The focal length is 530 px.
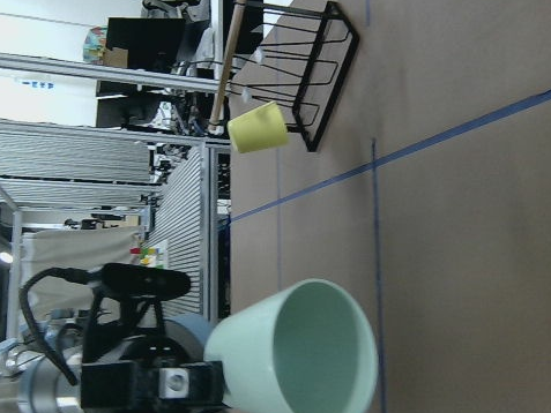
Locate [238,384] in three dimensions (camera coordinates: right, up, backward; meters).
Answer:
(-0.027, -0.132, -0.394)

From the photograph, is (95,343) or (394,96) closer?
(95,343)

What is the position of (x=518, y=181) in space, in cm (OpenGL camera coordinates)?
(22.7, 2.3, -49.8)

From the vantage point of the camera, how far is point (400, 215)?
27.09 inches

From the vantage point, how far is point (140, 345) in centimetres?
43.9

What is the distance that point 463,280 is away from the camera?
0.567 metres

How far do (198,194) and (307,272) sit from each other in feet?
4.129

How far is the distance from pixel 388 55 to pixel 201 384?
0.514 meters

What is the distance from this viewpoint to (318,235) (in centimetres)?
93.6

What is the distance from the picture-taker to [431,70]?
630 millimetres

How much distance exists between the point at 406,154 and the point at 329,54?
0.990ft

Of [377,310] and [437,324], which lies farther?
[377,310]

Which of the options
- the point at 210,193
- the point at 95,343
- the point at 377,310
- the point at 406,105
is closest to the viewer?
the point at 95,343

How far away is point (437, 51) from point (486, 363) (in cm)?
35.1

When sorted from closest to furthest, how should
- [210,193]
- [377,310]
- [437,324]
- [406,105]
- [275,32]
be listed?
[437,324] < [406,105] < [377,310] < [275,32] < [210,193]

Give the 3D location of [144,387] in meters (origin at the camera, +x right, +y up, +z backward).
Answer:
(-0.098, -0.136, -0.402)

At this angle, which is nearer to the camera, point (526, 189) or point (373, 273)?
point (526, 189)

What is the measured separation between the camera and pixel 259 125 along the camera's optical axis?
33.73 inches

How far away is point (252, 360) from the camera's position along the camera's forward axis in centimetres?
37.6

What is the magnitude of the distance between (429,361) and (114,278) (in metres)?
0.374

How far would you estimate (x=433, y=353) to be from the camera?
61.4 centimetres

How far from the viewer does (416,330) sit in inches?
25.50

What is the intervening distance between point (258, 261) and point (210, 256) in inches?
35.15
